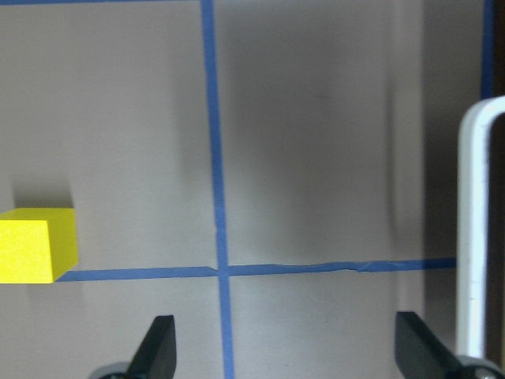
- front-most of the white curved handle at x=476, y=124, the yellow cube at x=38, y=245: The white curved handle.
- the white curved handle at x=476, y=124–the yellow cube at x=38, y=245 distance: 301 mm.
